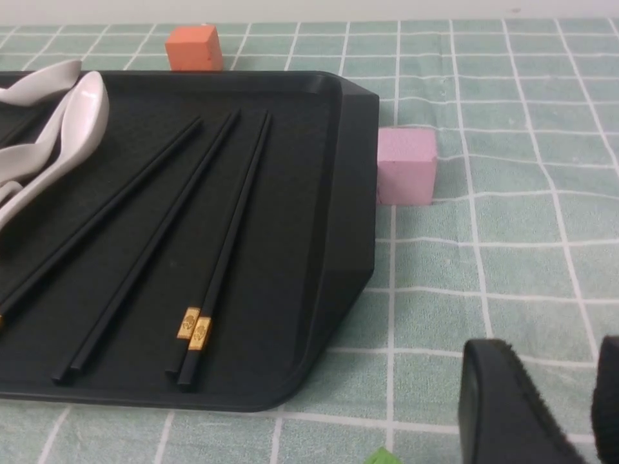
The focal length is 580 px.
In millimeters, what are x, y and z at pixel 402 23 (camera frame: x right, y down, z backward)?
(92, -207, -584)

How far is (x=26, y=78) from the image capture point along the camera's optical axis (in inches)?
19.17

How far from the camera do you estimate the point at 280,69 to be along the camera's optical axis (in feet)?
1.757

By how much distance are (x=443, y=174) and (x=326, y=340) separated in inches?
6.81

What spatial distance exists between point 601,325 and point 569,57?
12.03 inches

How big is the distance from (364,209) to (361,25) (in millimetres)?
336

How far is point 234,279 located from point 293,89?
0.694 feet

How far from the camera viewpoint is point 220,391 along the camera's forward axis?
0.274 metres

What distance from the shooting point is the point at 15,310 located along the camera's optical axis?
32.6cm

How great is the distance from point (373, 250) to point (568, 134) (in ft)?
0.709

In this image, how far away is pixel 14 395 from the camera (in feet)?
0.891

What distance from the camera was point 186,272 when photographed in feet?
1.105

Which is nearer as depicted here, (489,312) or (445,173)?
(489,312)

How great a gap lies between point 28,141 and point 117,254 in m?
0.169

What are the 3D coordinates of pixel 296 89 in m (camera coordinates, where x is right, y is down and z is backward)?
(-0.010, -0.117, -0.481)

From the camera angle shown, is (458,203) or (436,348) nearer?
(436,348)

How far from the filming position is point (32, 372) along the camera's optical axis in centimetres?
29.5

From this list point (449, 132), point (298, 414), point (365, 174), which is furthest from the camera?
point (449, 132)

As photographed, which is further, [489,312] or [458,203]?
[458,203]

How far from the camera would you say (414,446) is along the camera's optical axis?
0.243 meters

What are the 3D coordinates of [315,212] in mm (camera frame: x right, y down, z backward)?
(4, -12, -364)

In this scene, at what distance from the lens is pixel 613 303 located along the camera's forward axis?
0.294 m

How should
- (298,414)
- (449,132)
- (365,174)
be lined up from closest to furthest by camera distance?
(298,414) → (365,174) → (449,132)
